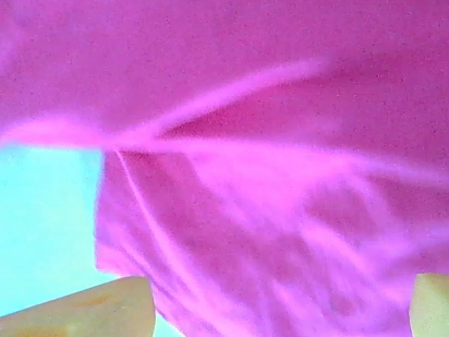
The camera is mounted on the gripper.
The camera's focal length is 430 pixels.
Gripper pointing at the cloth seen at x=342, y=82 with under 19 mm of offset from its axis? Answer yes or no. no
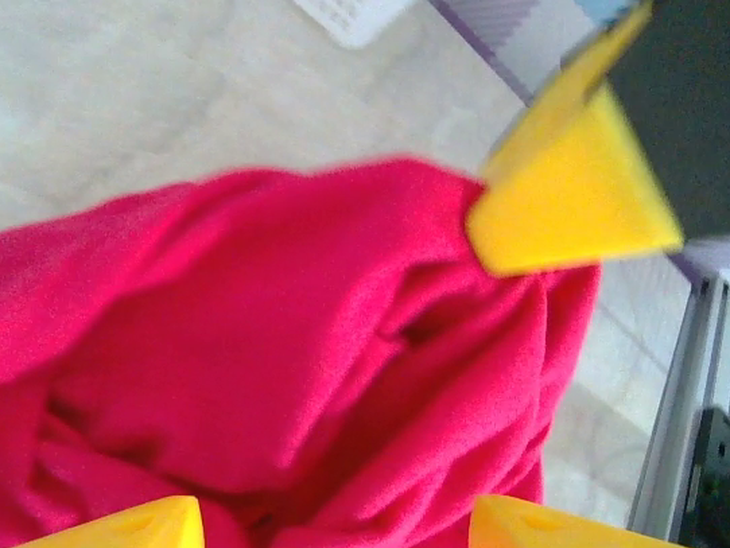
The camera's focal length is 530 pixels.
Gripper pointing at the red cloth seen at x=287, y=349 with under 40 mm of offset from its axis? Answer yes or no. yes
